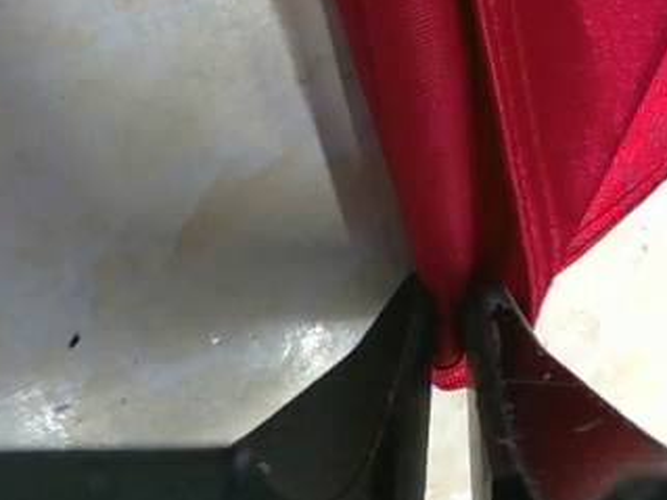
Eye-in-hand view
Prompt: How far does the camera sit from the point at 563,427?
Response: Roughly 8.7 centimeters.

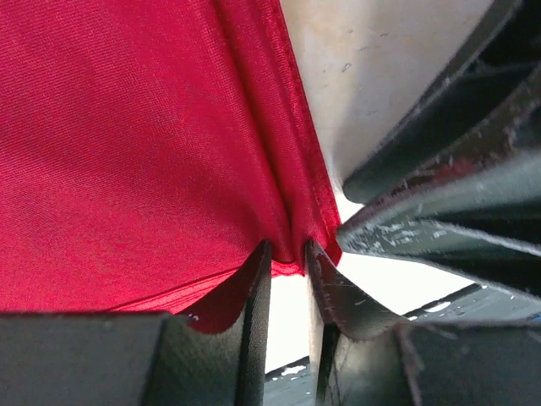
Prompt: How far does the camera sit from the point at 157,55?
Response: Roughly 10.2 centimeters.

